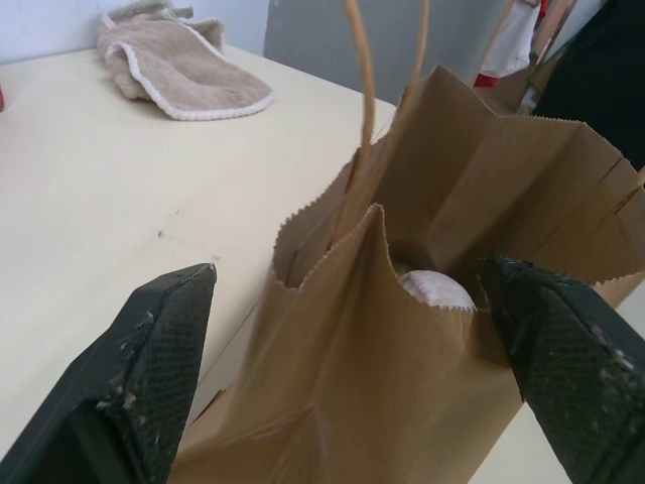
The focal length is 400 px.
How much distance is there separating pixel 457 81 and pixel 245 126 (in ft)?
0.991

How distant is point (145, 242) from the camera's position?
0.281m

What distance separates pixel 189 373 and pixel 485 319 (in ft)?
0.208

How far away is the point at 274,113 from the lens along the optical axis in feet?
1.608

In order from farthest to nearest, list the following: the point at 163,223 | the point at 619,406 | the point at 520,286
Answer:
the point at 163,223
the point at 520,286
the point at 619,406

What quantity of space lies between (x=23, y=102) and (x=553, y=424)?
48.8 cm

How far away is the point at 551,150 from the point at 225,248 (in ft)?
0.708

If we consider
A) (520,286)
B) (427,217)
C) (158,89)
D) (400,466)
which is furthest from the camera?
(158,89)

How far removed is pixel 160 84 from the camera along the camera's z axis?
1.380 feet

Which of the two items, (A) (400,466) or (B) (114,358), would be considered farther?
(A) (400,466)

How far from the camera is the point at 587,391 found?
0.209 feet

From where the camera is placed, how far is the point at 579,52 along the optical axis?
2.675ft

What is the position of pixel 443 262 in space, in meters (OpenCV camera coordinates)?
(0.072, 0.011, 0.236)

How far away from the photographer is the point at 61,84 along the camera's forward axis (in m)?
0.424

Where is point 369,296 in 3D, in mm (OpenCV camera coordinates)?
(11, 13, 95)

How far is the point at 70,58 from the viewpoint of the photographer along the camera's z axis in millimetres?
473

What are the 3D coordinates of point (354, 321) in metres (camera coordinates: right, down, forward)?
(0.008, 0.020, 0.103)

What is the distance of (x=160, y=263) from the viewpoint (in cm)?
27.0

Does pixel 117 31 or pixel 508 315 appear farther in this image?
pixel 117 31

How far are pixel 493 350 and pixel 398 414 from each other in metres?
0.029

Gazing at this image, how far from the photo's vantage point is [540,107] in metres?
0.834

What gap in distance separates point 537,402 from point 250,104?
465 millimetres

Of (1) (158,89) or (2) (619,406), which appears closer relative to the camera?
(2) (619,406)
